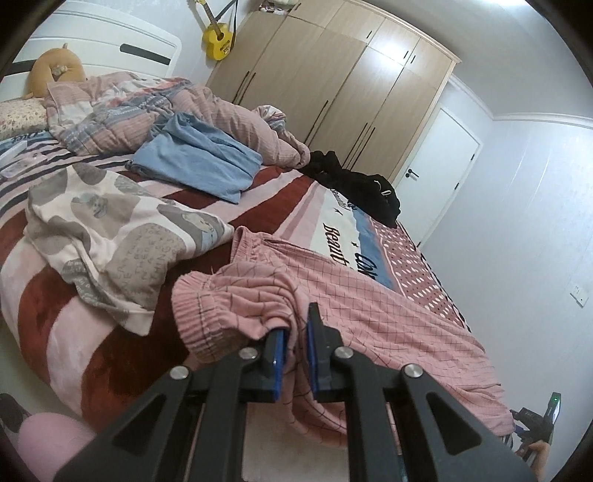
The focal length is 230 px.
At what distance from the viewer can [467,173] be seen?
229.0cm

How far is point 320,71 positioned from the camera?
164.7 cm

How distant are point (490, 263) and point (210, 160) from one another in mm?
2312

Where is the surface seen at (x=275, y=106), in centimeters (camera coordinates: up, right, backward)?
(137.4, -18.6, -186.0)

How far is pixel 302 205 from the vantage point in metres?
0.687

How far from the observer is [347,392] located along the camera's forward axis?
6.3 centimetres

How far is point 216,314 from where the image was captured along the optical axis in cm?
10.3

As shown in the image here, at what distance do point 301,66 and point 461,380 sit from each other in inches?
94.82

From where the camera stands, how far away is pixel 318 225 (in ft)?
2.012

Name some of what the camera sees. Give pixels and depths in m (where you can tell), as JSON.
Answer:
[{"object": "blue garment", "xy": [200, 159], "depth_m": 0.460}, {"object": "striped blanket", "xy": [73, 314]}, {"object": "black garment", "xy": [364, 185], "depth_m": 1.074}, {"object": "wardrobe", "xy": [333, 82], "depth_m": 1.682}, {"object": "rumpled quilt", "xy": [148, 108], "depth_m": 0.512}, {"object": "door", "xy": [434, 167], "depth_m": 2.375}]

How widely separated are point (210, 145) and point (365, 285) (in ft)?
1.551

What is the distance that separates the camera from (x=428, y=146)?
7.463 ft

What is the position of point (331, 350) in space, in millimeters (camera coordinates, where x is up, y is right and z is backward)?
(-38, 14, -80)

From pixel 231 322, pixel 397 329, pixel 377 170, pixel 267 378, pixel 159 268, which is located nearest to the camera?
pixel 267 378

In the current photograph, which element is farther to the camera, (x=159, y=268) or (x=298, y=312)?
(x=159, y=268)

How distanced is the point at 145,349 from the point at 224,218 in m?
0.277

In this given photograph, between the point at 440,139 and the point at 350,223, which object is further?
the point at 440,139

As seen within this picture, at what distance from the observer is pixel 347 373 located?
0.068 metres
